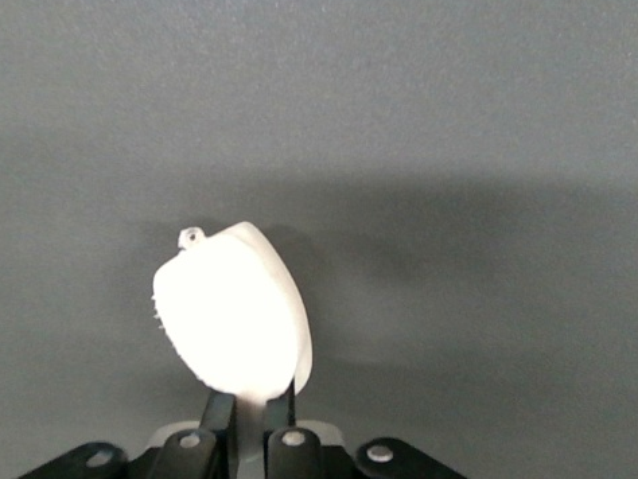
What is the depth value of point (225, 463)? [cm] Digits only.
12.9
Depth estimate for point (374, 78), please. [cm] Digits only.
15.7
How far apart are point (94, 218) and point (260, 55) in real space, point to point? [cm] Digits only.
7.6
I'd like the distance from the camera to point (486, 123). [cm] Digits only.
16.0
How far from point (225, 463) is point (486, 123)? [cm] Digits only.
12.1
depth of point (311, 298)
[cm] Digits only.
17.6
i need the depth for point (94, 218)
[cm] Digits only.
17.0
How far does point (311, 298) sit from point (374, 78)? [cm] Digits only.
7.3
